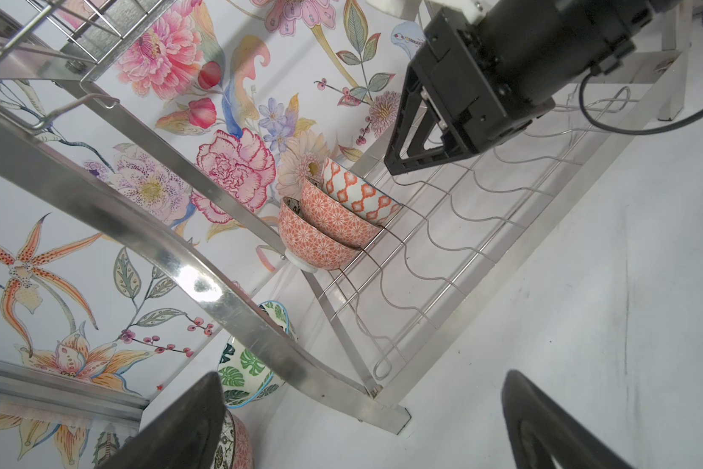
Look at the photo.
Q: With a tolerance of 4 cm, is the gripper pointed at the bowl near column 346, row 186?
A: yes
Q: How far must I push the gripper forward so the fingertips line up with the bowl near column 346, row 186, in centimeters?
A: about 24.2 cm
